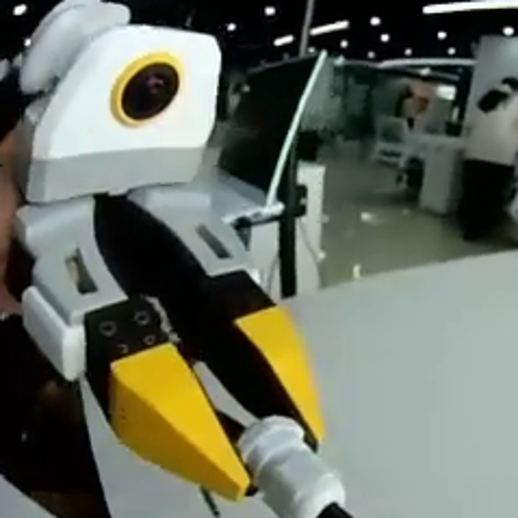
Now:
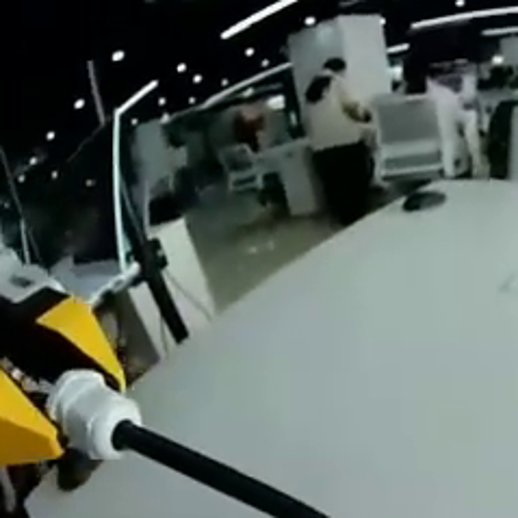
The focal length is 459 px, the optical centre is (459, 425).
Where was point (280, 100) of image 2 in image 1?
[450, 92]
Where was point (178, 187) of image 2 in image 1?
[324, 129]
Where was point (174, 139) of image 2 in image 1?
[341, 86]
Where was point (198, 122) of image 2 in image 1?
[368, 78]
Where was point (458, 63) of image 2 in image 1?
out of view
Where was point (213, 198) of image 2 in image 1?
[353, 154]
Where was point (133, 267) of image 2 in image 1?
[277, 207]
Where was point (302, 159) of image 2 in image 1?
[451, 158]
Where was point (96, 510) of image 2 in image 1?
hidden
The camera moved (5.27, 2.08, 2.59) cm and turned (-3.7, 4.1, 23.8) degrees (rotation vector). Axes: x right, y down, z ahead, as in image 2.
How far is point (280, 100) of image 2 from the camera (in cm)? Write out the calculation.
Same point in image 1: (450, 92)
Lens distortion: too large to triangulate
Depth ~ 401.9 cm
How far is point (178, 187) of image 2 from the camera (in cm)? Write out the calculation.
Same point in image 1: (324, 129)
Lens distortion: too large to triangulate
Depth ~ 382.1 cm
